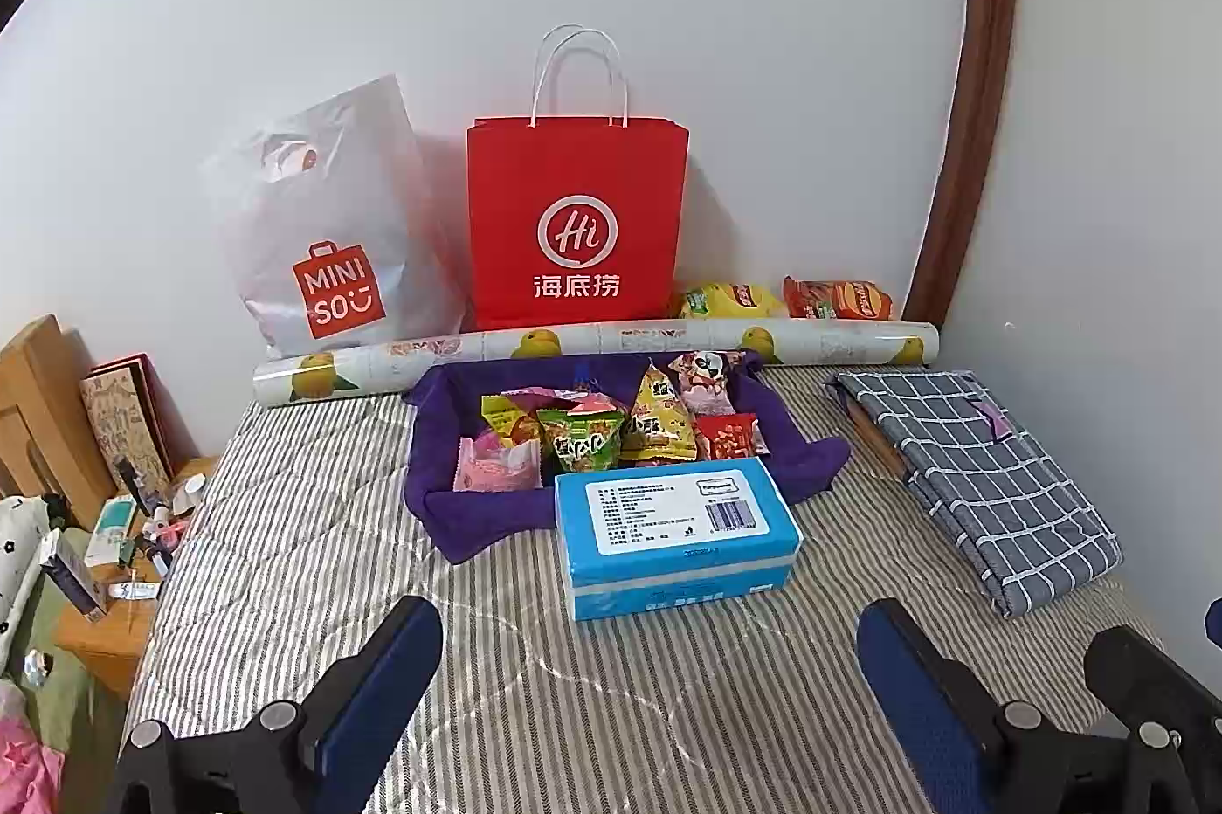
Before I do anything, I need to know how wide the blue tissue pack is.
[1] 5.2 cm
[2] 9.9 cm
[2] 9.9 cm
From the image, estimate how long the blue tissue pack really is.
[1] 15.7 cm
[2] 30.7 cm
[1] 15.7 cm
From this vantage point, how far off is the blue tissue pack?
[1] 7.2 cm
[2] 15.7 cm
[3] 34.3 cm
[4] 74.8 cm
[3] 34.3 cm
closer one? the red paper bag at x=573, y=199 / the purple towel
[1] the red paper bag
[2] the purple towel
[2] the purple towel
